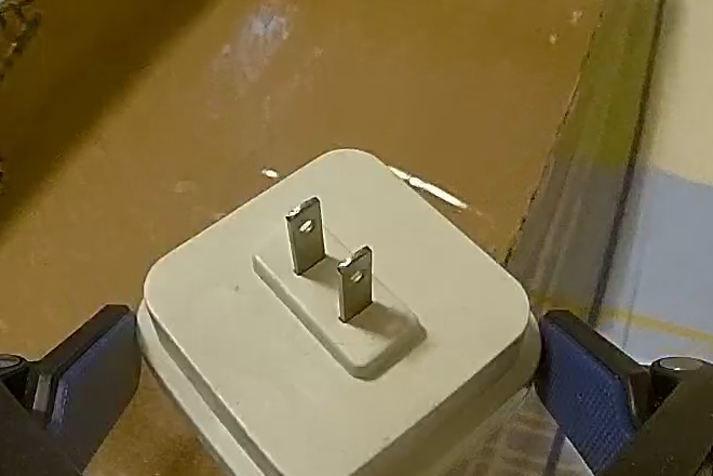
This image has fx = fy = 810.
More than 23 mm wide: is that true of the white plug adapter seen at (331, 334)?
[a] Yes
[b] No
[a]
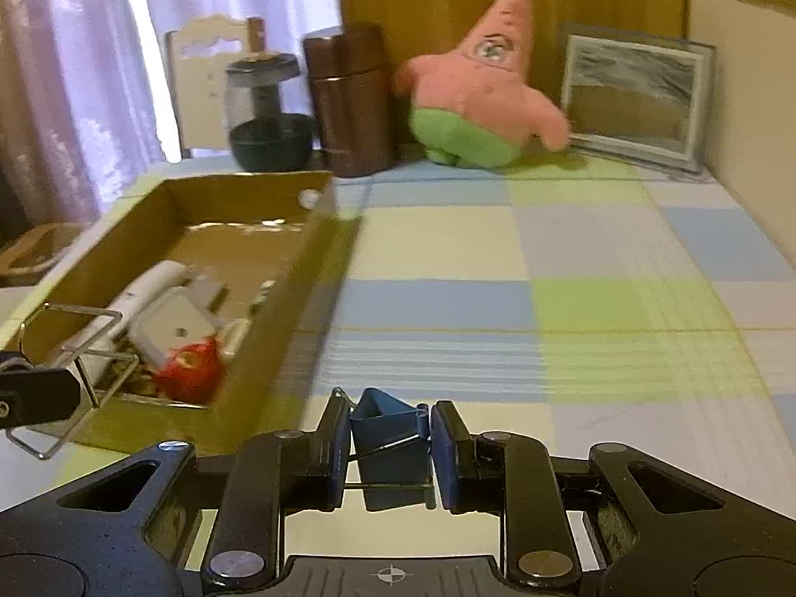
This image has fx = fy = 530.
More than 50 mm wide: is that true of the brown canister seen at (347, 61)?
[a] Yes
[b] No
[a]
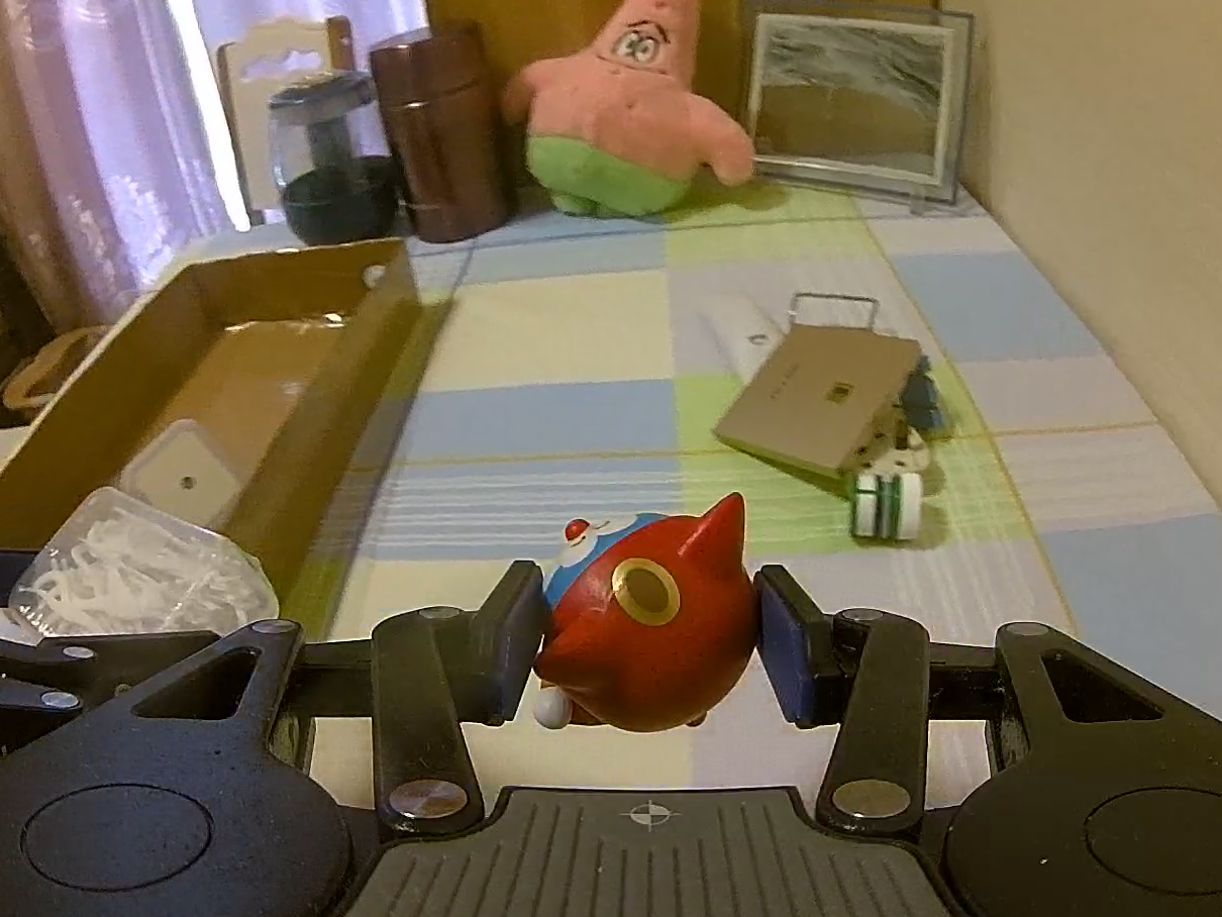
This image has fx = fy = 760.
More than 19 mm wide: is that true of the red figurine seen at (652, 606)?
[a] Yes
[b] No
[a]
